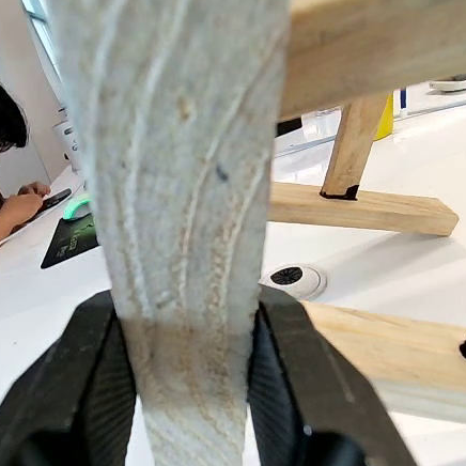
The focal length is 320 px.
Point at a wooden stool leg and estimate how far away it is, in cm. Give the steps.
Position in the image: (359, 122)
Edge pixels: (336, 139), (369, 149)
Apparent span = sqrt((369 - 336)**2 + (149 - 139)**2) = 34 px
Actual span ~ 2.5 cm
Distance from the camera = focal length * actual span / apparent span = 320 * 2.5 / 34 = 23.5 cm
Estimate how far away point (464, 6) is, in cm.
6.3
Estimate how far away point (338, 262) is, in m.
0.300
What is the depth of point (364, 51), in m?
0.069
